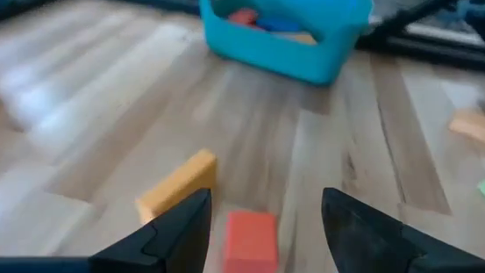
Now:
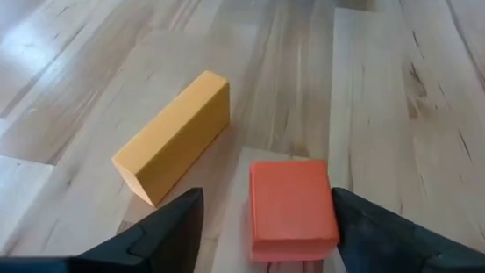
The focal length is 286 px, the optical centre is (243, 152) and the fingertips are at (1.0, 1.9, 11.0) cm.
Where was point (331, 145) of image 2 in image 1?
[285, 206]
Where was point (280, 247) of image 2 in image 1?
[245, 268]
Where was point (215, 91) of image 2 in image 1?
[207, 163]
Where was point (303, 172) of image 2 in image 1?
[263, 221]
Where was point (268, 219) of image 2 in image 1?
[238, 248]
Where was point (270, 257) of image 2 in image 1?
out of view
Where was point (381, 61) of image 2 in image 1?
[327, 151]
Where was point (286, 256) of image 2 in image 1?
out of view
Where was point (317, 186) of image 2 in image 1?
[270, 231]
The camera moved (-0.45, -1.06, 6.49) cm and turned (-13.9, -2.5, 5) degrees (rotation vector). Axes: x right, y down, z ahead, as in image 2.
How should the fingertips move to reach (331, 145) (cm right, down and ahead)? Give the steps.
Match in image 1: (285, 206)
Lens distortion: small
Without the rotation = (285, 206) rotated by (13.9, 2.5, -5) degrees = (299, 132)
Disparity in x = 299 − 331 = -32 px
Pixels from centre = 299 − 243 = 56 px
Depth = (focal length × move right − pixels from centre × move ahead) ÷ disparity = (286 × (-0.45) − 56 × 6.49) ÷ (-32) = (-128.7 − 363.44) ÷ (-32) = -492.14 ÷ (-32) = 15.4 cm
Right of the camera = (x − centre x) × depth ÷ focal length = (331 − 243) × 15.4 ÷ 286 = 4.7 cm
Down from the camera = (y − centre y) × depth ÷ focal length = (145 − 152) × 15.4 ÷ 286 = -0.4 cm
Offset = (right, down, depth) − fingertips = (4.7, -0.4, 15.4) − (1.0, 1.9, 11.0) = (3.7, -2.3, 4.4) cm
If I closed now, would that point be between the fingertips? no
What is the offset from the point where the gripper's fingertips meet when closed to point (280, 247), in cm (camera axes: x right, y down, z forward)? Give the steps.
Match in image 1: (245, 268)
Lens distortion: small
Without the rotation = (245, 268) rotated by (13.9, 2.5, -5) degrees = (264, 192)
Disparity in y = 192 − 247 = -55 px
Pixels from centre = 192 − 152 = 40 px
Depth = (focal length × move down − pixels from centre × move ahead) ÷ disparity = (286 × (-1.06) − 40 × 6.49) ÷ (-55) = (-303.16 − 259.6) ÷ (-55) = -562.76 ÷ (-55) = 10.2 cm
Right of the camera = (x − centre x) × depth ÷ focal length = (280 − 243) × 10.2 ÷ 286 = 1.3 cm
Down from the camera = (y − centre y) × depth ÷ focal length = (247 − 152) × 10.2 ÷ 286 = 3.4 cm
Offset = (right, down, depth) − fingertips = (1.3, 3.4, 10.2) − (1.0, 1.9, 11.0) = (0.3, 1.5, -0.8) cm
If I closed now, would that point be between the fingertips? maybe
